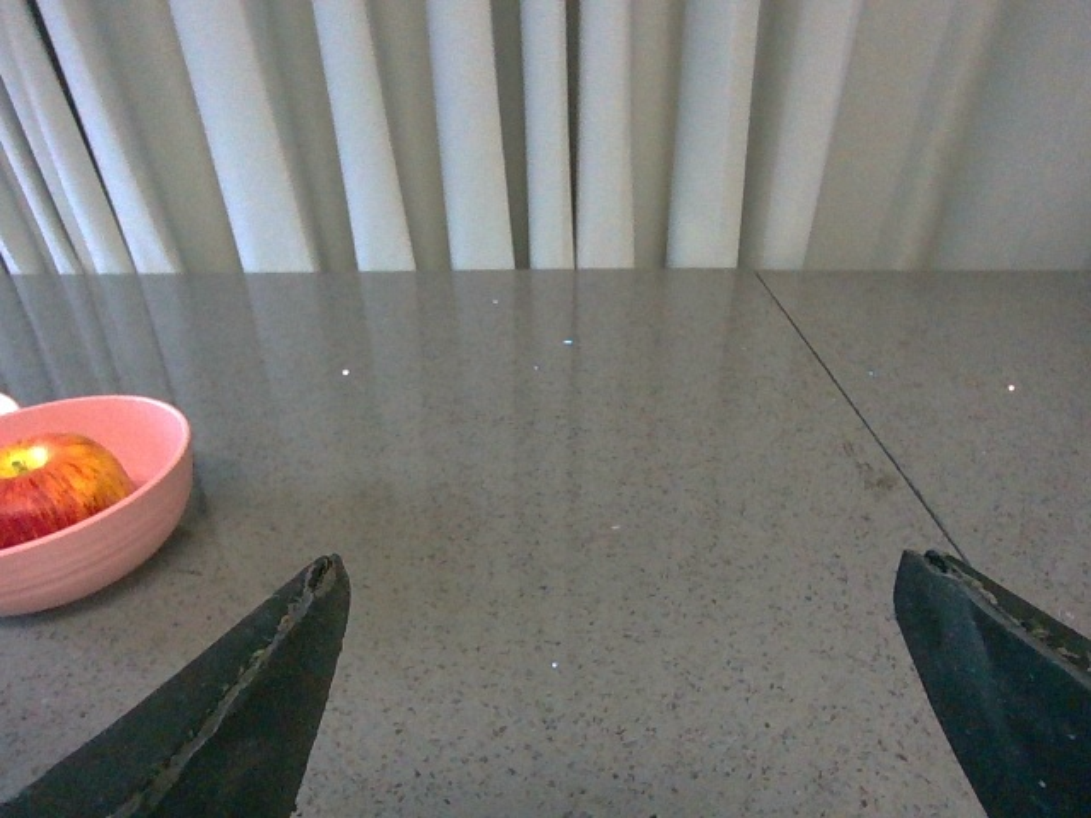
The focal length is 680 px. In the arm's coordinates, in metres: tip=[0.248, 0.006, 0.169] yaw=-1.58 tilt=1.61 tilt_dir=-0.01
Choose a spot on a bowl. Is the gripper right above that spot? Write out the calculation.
Bowl: pixel (116, 547)
Spot straight below the gripper: below the image
Offset right in the image ~ -0.195 m
Offset up in the image ~ 0.151 m
Image right, in the arm's axes = (cos(yaw), sin(yaw)) = (cos(-1.58), sin(-1.58)) = (-0.009, -1.000)
Image up, in the arm's axes = (-sin(yaw), cos(yaw)) = (1.000, -0.009)
Move = offset right * image right + offset up * image up = -0.195 * (-0.009, -1.000) + 0.151 * (1.000, -0.009) = (0.153, 0.194) m
Target = tip + move = (0.248, 0.006) + (0.153, 0.194) = (0.401, 0.200) m
Length of the move = sqrt(0.153**2 + 0.194**2) = 0.247 m
Lined up (within 0.02 m)? 0.247 >= 0.02, so no
